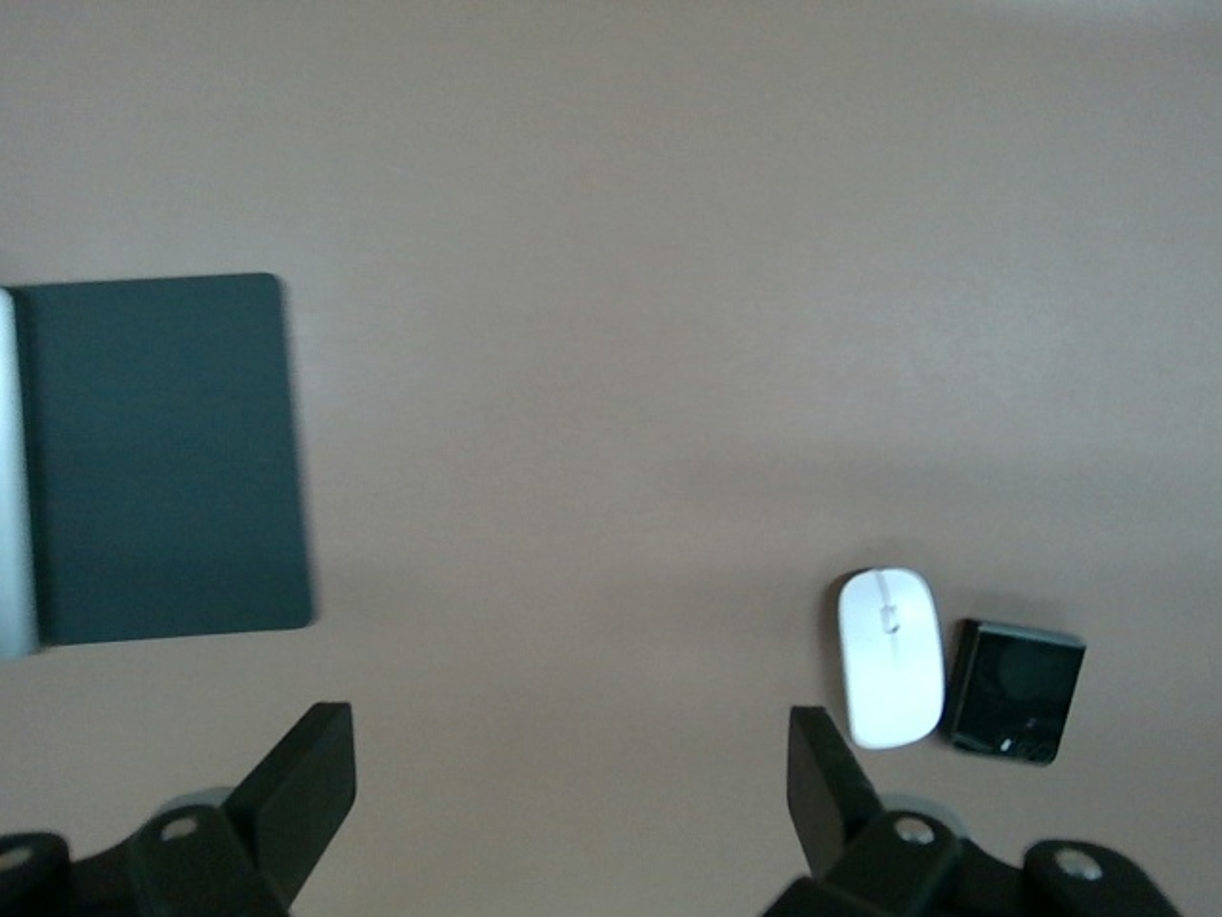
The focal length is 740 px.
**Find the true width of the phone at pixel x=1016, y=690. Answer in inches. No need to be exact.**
3

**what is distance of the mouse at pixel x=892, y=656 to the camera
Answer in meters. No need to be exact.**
0.44

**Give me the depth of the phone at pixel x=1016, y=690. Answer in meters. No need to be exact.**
0.46

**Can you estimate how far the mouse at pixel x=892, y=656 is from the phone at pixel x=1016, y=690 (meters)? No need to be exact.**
0.09

